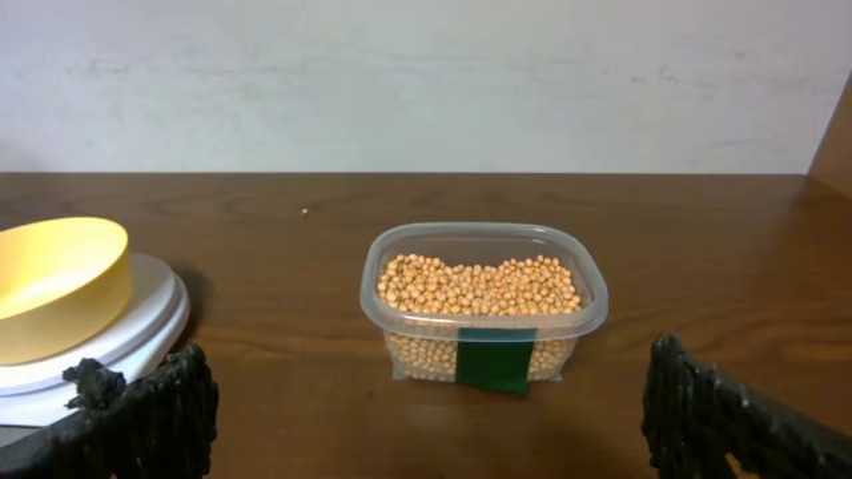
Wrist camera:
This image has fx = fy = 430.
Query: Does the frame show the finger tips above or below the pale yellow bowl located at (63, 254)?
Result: below
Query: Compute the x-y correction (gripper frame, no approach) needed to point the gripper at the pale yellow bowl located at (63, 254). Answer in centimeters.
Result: left by 27.2 cm and down by 7.5 cm
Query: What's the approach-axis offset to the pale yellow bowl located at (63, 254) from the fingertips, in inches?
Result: 8.5 in
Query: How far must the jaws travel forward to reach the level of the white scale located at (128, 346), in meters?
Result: 0.151 m
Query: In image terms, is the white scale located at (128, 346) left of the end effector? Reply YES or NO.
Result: YES
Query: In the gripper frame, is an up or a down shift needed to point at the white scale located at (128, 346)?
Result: down
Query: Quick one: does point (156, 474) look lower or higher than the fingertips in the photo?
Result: lower
